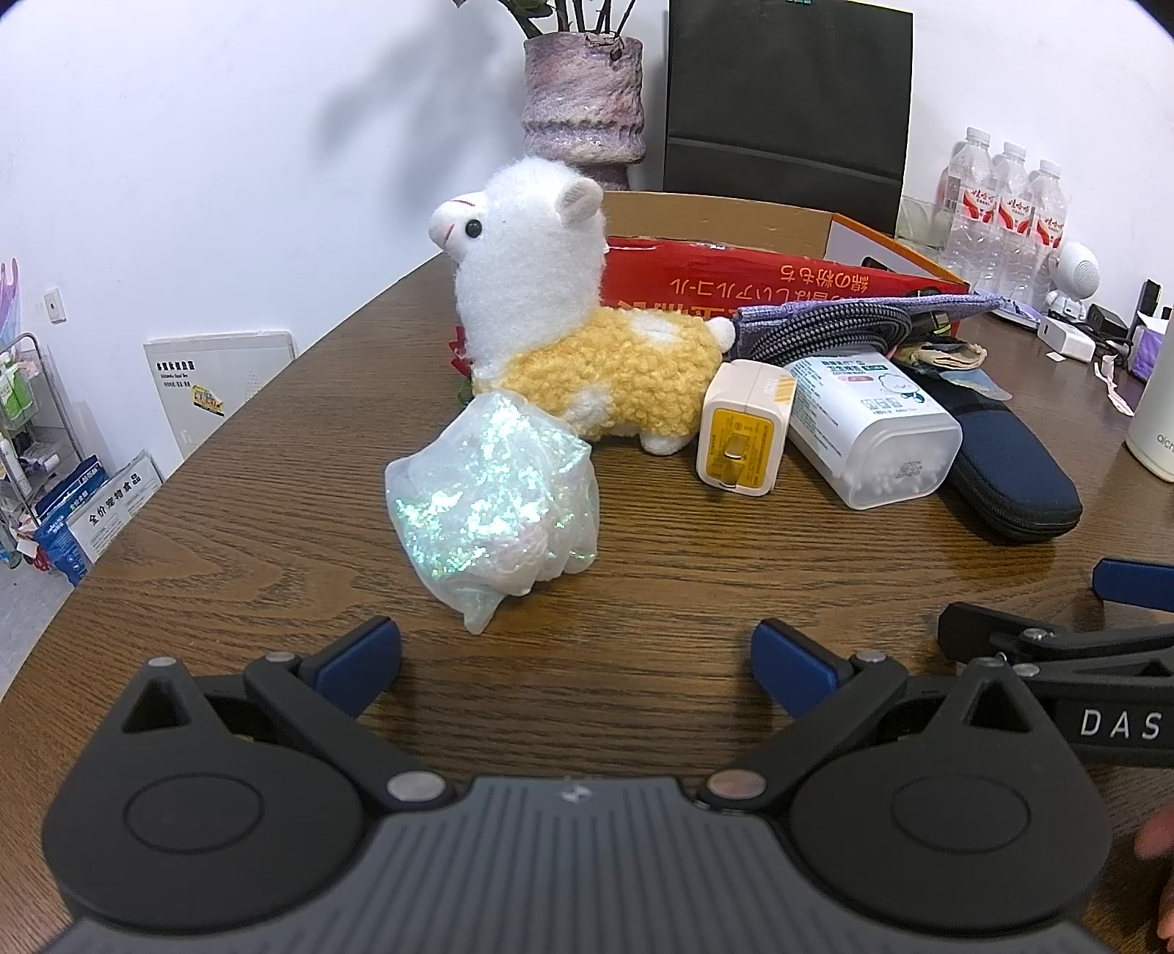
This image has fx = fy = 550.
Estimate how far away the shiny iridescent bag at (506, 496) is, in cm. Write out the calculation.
Actual size ~ 5.5 cm
Opposite edges: (408, 557), (588, 447)
Size in the image = sqrt((588 - 408)**2 + (557 - 447)**2) = 211 px
Depth = focal length * actual size / size in the image = 550 * 5.5 / 211 = 14.3 cm
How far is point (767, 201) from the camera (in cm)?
48.0
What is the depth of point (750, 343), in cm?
22.3
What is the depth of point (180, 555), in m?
0.181
